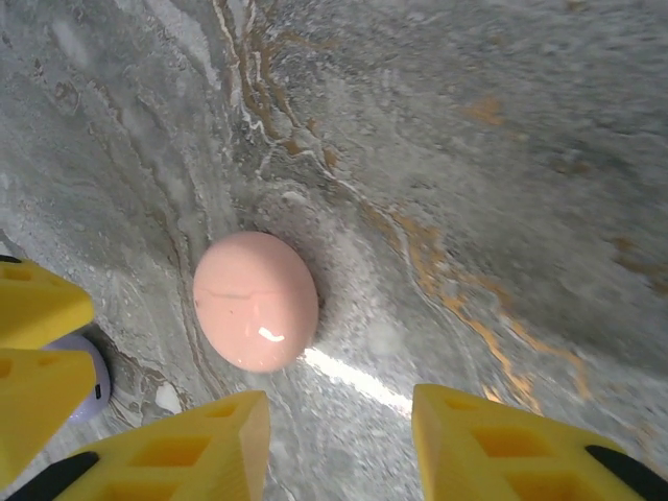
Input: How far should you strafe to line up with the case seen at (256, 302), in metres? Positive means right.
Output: -0.026
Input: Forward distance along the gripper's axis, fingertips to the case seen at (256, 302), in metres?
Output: 0.040
